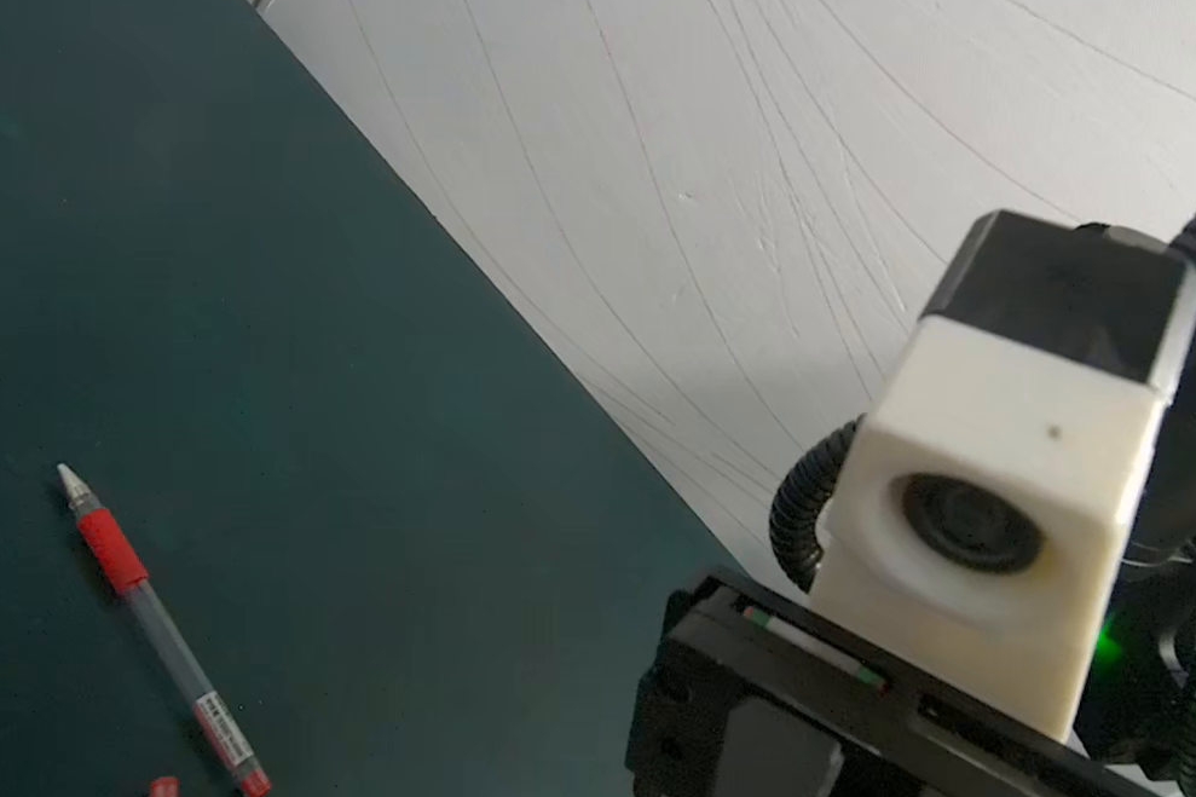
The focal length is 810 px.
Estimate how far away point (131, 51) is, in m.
0.501
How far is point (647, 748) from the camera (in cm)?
17.9
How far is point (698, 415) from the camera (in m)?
0.723
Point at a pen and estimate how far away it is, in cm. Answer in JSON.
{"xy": [91, 514], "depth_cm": 29.2}
